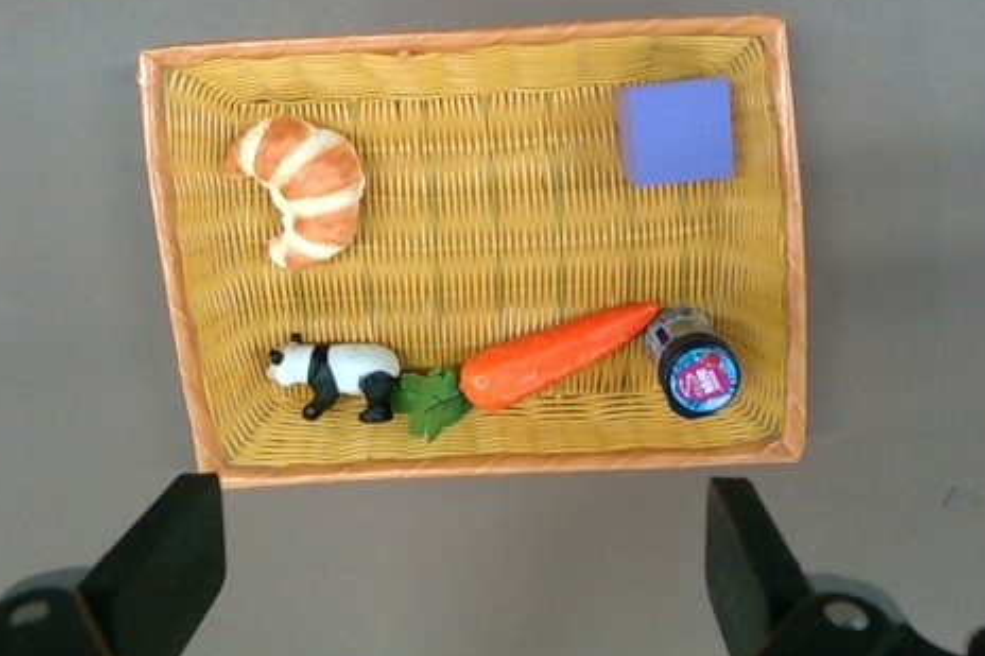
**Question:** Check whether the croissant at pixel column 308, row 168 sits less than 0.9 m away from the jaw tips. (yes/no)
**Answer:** yes

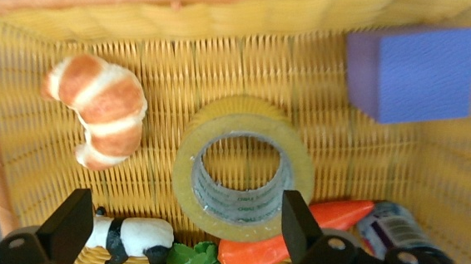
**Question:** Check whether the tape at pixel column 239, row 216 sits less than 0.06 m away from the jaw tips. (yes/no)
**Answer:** no

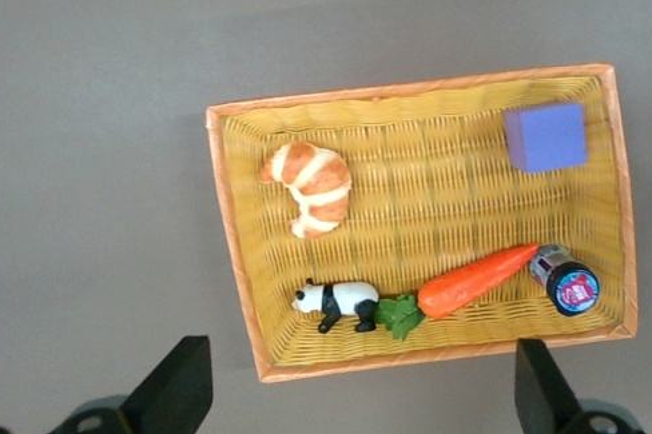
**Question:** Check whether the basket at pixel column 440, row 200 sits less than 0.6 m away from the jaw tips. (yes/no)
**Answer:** yes

